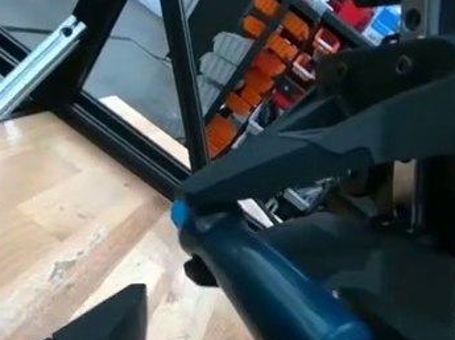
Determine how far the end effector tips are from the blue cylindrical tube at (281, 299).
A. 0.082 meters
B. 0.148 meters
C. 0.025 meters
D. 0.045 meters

C

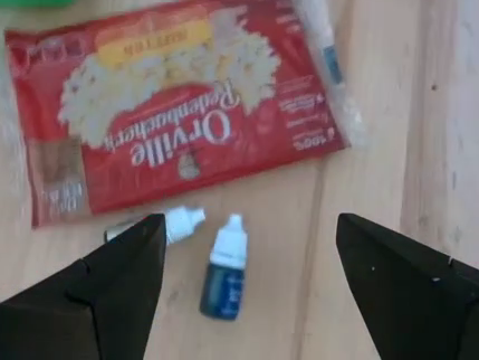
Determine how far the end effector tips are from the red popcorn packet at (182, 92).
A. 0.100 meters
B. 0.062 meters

A

